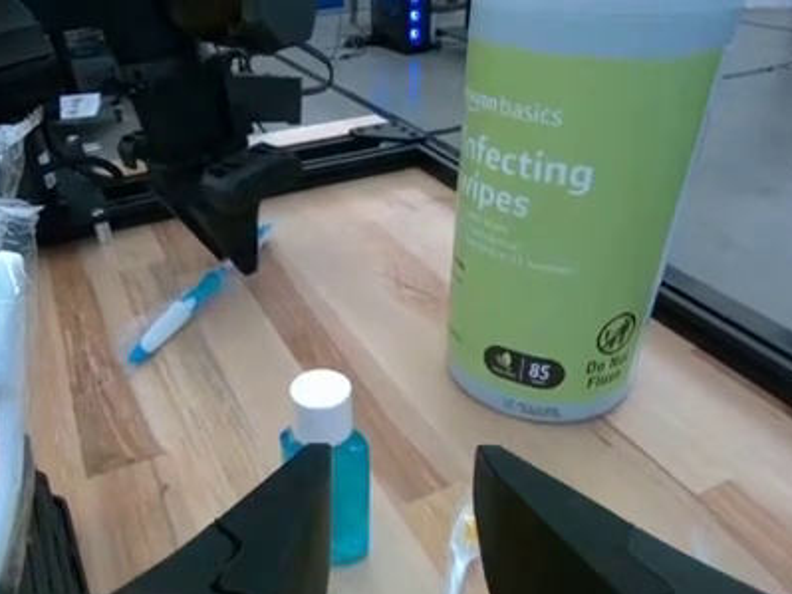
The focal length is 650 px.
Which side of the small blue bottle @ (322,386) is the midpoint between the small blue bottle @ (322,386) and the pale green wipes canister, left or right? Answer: right
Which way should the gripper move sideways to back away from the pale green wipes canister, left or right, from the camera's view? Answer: left
